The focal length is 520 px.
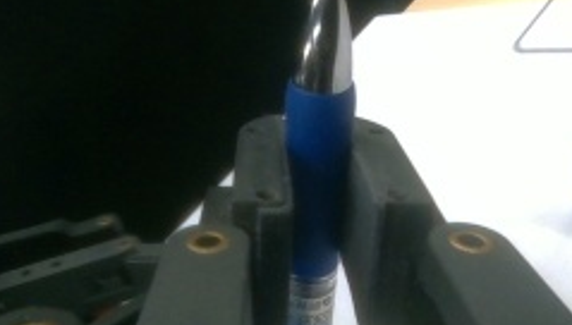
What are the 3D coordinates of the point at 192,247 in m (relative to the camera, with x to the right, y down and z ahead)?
(-0.012, 0.011, 0.067)

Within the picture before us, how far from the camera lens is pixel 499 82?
1.274ft

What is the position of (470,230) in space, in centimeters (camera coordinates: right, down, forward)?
(2.5, 0.9, 7.2)

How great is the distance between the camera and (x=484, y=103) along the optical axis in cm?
38.1

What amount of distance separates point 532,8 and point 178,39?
0.857 m

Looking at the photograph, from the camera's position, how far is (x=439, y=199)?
1.119ft

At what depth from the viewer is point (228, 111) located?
124.8 centimetres

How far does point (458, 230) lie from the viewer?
72mm

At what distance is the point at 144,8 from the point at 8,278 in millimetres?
1024

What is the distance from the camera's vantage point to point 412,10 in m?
0.600

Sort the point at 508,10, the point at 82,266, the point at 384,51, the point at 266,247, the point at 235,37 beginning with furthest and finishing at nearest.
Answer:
the point at 235,37, the point at 384,51, the point at 508,10, the point at 82,266, the point at 266,247

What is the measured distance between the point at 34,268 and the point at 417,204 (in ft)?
0.462

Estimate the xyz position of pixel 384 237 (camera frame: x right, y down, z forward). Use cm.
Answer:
(1.4, 1.0, 7.5)

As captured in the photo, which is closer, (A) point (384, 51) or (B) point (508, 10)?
(B) point (508, 10)

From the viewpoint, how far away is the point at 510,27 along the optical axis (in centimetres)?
43.0

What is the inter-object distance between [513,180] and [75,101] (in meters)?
0.959

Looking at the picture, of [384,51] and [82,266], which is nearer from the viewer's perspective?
[82,266]

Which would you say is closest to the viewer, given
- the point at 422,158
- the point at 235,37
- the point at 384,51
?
the point at 422,158

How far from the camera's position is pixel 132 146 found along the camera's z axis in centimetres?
114.9

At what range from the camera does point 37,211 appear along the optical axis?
1.079 metres

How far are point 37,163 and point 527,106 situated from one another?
0.979 m

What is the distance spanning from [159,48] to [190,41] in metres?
0.075
